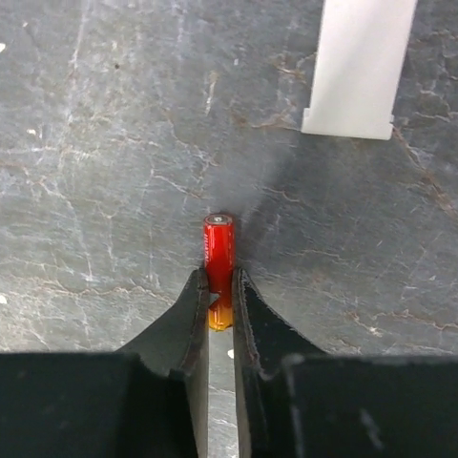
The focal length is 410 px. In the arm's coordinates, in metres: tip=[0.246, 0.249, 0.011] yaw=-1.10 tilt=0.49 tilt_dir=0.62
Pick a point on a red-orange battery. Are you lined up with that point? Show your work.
Red-orange battery: pixel (218, 223)
Spot straight below the gripper: (223, 273)
Error right in the picture ~ -0.001 m
Error up in the picture ~ 0.022 m
Picture right, in the arm's axes = (cos(yaw), sin(yaw)) = (cos(-1.10), sin(-1.10)) = (0.454, -0.891)
Picture up, in the arm's axes = (-sin(yaw), cos(yaw)) = (0.891, 0.454)
Move = error right * picture right + error up * picture up = -0.001 * (0.454, -0.891) + 0.022 * (0.891, 0.454) = (0.019, 0.011) m
Goal = tip + move = (0.246, 0.249) + (0.019, 0.011) = (0.265, 0.260) m
Length of the move = sqrt(0.019**2 + 0.011**2) = 0.022 m
Lined up (within 0.02 m)? 0.022 >= 0.02, so no
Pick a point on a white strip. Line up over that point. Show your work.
White strip: pixel (364, 24)
Spot straight below the gripper: (223, 273)
Error right in the picture ~ 0.041 m
Error up in the picture ~ 0.082 m
Picture right, in the arm's axes = (cos(yaw), sin(yaw)) = (cos(-1.10), sin(-1.10)) = (0.454, -0.891)
Picture up, in the arm's axes = (-sin(yaw), cos(yaw)) = (0.891, 0.454)
Move = error right * picture right + error up * picture up = 0.041 * (0.454, -0.891) + 0.082 * (0.891, 0.454) = (0.092, 0.001) m
Goal = tip + move = (0.246, 0.249) + (0.092, 0.001) = (0.338, 0.250) m
Length of the move = sqrt(0.092**2 + 0.001**2) = 0.092 m
Lined up already (within 0.02 m)? 0.092 >= 0.02, so no
